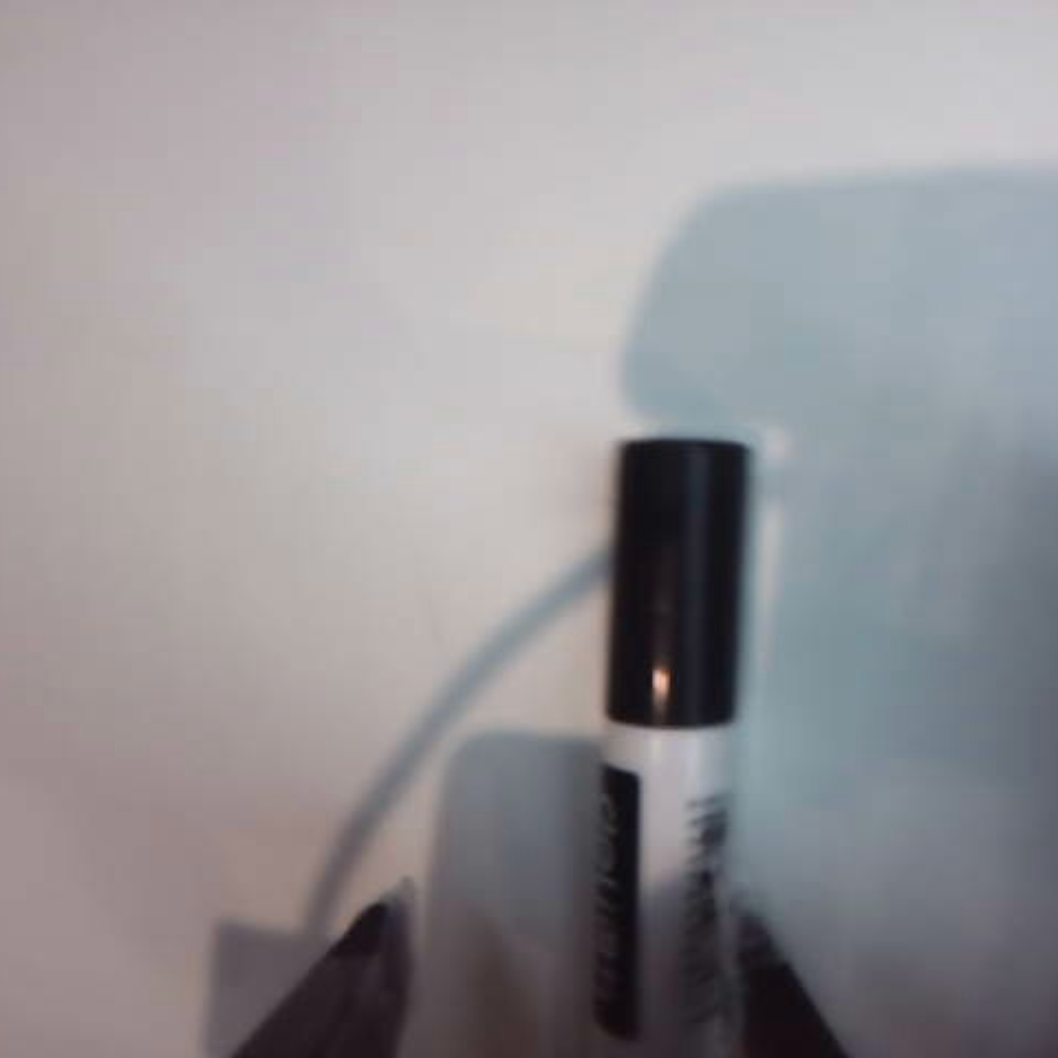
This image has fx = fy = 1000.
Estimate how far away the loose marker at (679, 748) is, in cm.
10.9
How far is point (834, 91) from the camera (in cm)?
11.9
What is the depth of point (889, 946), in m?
0.116
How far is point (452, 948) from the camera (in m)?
0.131
